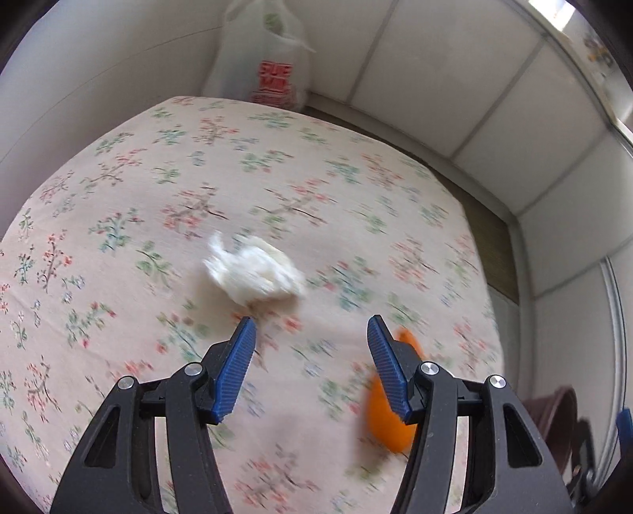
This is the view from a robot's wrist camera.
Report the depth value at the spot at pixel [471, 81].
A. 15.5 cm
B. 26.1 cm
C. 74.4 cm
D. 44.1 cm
D
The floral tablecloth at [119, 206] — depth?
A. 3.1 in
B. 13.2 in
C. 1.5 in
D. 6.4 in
D
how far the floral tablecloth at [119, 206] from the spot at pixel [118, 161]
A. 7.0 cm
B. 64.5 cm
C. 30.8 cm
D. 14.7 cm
A
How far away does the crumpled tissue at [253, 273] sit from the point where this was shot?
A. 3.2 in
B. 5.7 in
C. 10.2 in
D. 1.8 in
B
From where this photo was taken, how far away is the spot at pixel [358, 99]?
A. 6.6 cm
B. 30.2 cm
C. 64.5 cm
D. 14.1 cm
C
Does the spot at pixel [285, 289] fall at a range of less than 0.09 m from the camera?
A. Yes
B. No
B
